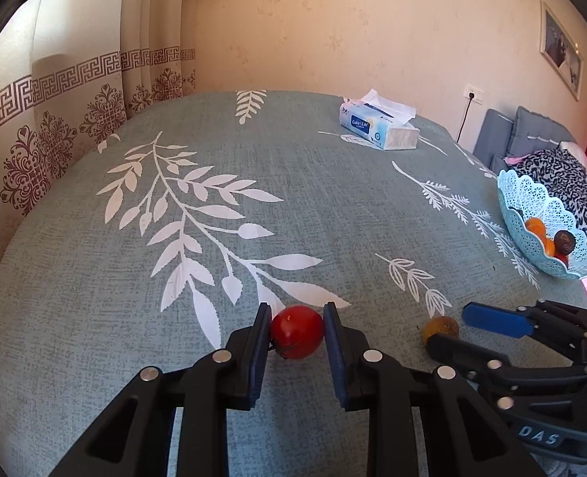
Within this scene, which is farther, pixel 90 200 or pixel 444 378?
pixel 90 200

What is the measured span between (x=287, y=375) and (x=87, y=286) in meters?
0.163

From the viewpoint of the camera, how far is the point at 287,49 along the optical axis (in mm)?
853

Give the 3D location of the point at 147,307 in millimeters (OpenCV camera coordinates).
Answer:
(-98, 45, 138)

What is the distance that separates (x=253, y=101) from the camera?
44.2cm

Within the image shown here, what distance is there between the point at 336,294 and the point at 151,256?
14.4 centimetres

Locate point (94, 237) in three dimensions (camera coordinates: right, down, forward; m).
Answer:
(-0.182, -0.003, 0.169)

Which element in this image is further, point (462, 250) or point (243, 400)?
point (462, 250)

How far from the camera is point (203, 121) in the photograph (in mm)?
375

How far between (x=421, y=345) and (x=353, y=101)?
16.74 inches

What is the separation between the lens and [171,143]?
1.008 feet

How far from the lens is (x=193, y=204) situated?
219 mm

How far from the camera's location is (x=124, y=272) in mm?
155

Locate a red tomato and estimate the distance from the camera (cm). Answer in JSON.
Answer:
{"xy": [297, 332], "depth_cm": 10.8}

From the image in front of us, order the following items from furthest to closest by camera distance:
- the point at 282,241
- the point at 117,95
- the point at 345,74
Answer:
1. the point at 345,74
2. the point at 117,95
3. the point at 282,241

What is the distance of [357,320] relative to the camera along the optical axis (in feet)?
0.490

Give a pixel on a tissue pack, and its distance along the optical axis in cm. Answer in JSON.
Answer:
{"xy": [379, 128], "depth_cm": 34.4}

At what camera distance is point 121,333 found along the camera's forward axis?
12.0 centimetres

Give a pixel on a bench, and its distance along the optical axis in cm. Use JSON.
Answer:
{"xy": [299, 192], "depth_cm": 25.0}

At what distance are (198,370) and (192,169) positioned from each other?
24.6 cm

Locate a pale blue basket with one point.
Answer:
(538, 220)
